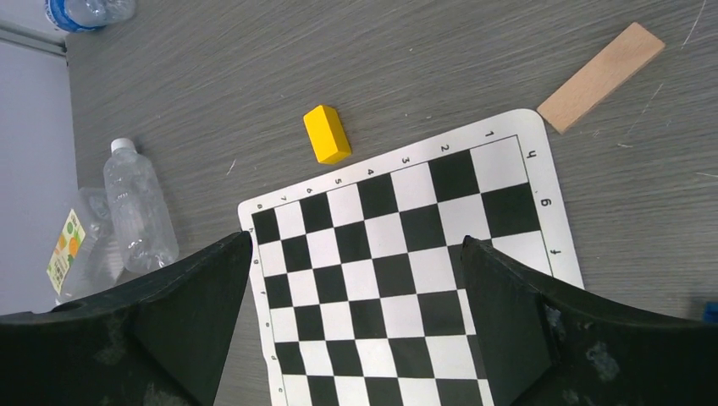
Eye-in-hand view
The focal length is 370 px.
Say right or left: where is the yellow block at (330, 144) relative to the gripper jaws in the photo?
left
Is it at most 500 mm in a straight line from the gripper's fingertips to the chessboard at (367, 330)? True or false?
true
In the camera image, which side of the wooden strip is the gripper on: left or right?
left
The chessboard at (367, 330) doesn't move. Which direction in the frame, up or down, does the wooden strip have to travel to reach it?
down
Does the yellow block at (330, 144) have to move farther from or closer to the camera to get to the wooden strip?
closer
